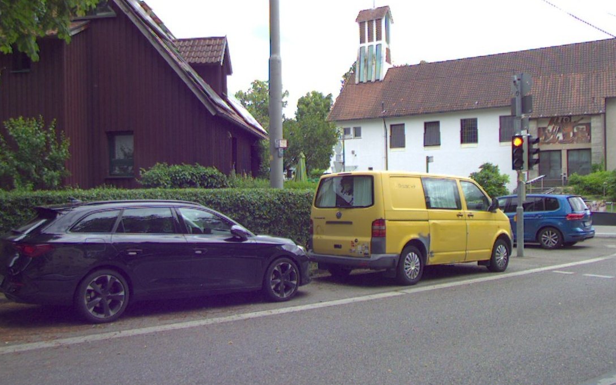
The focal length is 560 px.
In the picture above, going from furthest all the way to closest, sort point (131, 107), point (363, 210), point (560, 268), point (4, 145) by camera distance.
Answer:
point (131, 107), point (4, 145), point (560, 268), point (363, 210)

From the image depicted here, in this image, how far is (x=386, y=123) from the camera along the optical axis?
55.3 m

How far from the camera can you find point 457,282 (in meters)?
9.88

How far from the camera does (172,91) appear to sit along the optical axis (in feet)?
53.7

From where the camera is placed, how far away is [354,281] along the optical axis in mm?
9718

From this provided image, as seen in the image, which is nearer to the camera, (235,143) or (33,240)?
(33,240)

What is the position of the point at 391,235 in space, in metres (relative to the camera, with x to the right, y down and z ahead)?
(1.40, 0.70, 9.73)

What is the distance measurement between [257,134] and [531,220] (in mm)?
10522

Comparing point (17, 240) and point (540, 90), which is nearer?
point (17, 240)

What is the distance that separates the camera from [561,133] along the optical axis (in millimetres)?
47283

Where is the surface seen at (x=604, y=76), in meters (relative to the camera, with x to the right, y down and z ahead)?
(23.76, -8.97, 47.91)

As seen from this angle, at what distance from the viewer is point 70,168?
1573 cm

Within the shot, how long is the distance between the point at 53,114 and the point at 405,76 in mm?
46914

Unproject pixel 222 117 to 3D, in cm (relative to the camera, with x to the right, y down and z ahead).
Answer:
(-274, -229, 1757)

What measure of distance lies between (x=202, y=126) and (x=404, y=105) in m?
40.0

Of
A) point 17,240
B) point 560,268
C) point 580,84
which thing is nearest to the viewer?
point 17,240

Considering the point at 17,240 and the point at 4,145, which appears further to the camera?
the point at 4,145

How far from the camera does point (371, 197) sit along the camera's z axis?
9613 mm

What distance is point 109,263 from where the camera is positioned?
671 cm

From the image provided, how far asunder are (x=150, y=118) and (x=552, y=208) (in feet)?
40.2

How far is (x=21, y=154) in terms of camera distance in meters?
14.2

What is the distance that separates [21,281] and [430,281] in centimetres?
655

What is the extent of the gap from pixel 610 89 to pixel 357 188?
4381 cm
